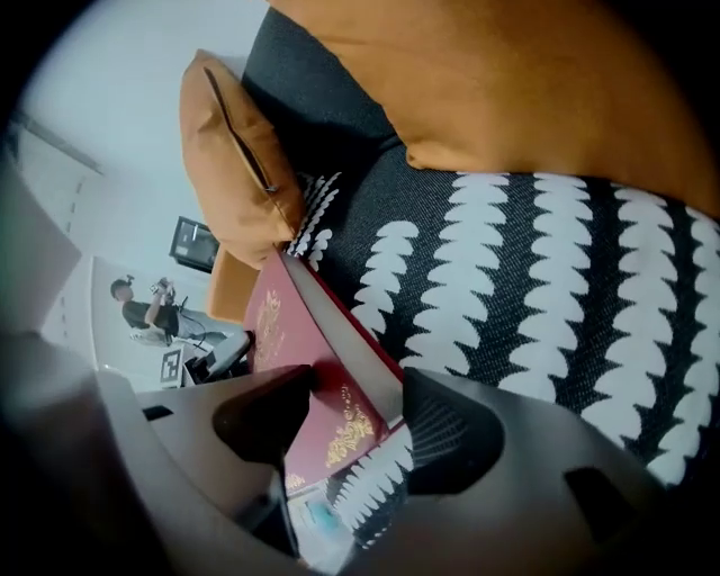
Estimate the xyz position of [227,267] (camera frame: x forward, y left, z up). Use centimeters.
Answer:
(51.1, 47.2, 6.1)

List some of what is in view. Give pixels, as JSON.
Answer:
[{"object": "person", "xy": [145, 308]}, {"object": "dark screen", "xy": [195, 242]}]

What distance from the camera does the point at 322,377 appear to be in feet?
0.33

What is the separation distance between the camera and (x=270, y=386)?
6.5 centimetres

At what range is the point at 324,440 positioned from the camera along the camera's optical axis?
9.3 cm

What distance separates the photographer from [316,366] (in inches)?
4.11

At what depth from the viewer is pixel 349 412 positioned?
84 millimetres

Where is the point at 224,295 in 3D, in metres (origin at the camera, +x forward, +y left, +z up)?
(0.531, 0.507, -0.041)

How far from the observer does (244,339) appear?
202 millimetres

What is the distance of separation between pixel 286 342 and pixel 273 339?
0.02 meters

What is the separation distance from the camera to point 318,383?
0.10 metres

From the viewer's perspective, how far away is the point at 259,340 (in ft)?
0.62
